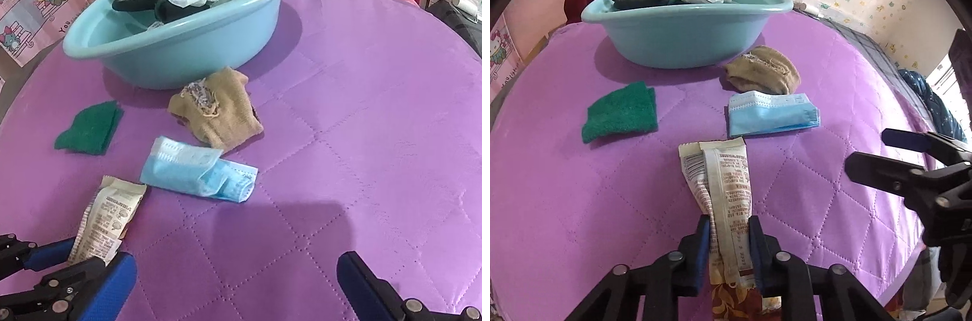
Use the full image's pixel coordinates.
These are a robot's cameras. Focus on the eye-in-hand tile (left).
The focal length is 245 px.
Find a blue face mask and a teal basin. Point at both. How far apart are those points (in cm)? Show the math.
Blue face mask: pixel (198, 170), depth ≈ 15.6 cm
Teal basin: pixel (183, 38), depth ≈ 15.6 cm
Difference in the image plane ≈ 10.1 cm
Depth difference = 15.6 - 15.6 = 0.0 cm
Total distance = √(difference in the image plane² + depth difference²) = √(10.1² + 0.0²) = 10.1 cm
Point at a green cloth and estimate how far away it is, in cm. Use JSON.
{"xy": [89, 126], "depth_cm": 22.7}
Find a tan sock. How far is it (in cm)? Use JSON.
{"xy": [219, 110], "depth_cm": 16.9}
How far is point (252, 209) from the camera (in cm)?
17.3
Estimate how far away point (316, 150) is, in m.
0.181
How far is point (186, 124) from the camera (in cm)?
21.6
